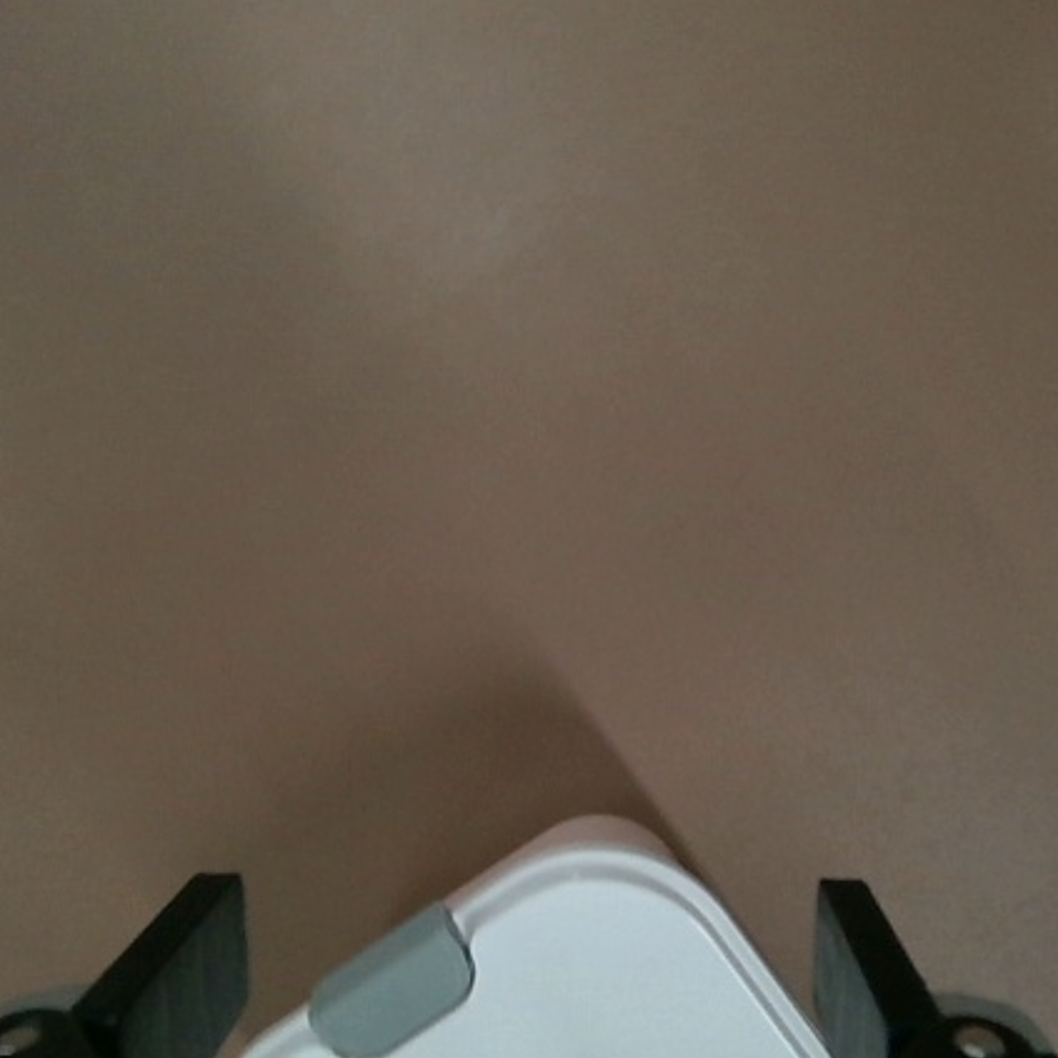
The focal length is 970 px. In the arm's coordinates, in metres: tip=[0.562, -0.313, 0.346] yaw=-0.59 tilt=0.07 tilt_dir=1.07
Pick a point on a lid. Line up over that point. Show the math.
Lid: at (586, 1004)
Where the gripper would land: (577, 668)
Gap right in the image ~ 0.005 m
Gap up in the image ~ -0.107 m
Image right, in the arm's axes = (cos(yaw), sin(yaw)) = (cos(-0.59), sin(-0.59)) = (0.831, -0.556)
Image up, in the arm's axes = (-sin(yaw), cos(yaw)) = (0.556, 0.831)
Move = gap right * image right + gap up * image up = 0.005 * (0.831, -0.556) + (-0.107) * (0.556, 0.831) = (-0.055, -0.092) m
Goal = tip + move = (0.562, -0.313) + (-0.055, -0.092) = (0.507, -0.405) m
Length of the move = sqrt((-0.055)**2 + (-0.092)**2) = 0.107 m
Lined up before the move (within 0.02 m)? 0.107 >= 0.02, so no
